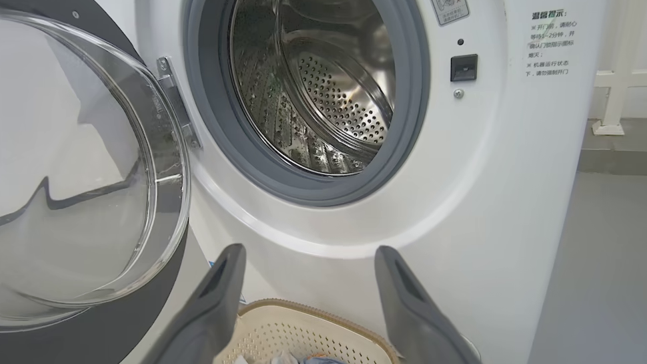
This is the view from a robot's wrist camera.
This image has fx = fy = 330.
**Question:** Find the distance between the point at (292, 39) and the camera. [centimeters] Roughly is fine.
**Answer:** 60 centimeters or so.

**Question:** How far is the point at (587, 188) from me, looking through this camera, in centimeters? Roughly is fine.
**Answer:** 86 centimeters from the camera.

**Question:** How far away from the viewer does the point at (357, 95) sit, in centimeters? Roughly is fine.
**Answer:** The depth is 65 centimeters.

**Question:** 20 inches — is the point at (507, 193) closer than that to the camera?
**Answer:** yep

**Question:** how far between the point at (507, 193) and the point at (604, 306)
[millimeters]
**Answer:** Somewhere around 448 millimeters.

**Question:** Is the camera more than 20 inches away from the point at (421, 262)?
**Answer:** nope

